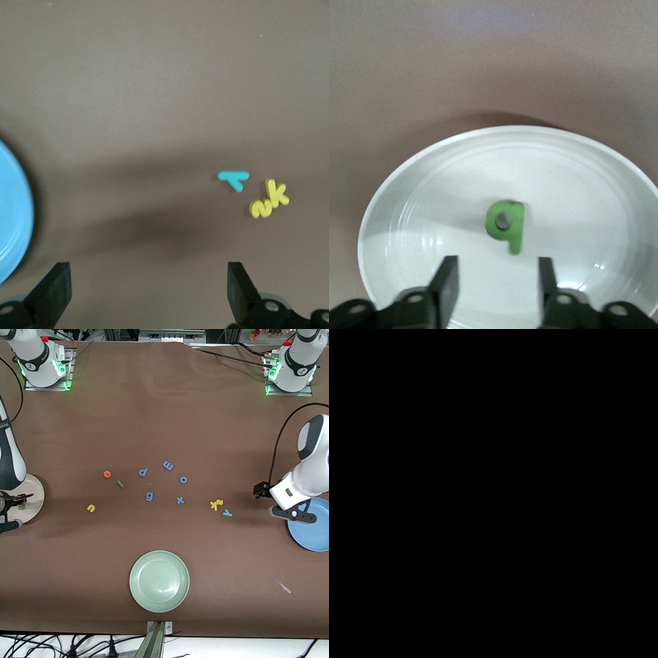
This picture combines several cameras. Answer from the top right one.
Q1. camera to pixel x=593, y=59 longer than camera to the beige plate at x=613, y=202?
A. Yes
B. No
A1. B. No

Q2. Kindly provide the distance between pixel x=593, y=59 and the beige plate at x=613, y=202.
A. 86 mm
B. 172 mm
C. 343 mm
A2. A. 86 mm

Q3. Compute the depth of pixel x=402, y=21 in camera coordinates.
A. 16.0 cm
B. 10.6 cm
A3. A. 16.0 cm

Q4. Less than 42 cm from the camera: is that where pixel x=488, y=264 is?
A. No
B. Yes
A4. B. Yes

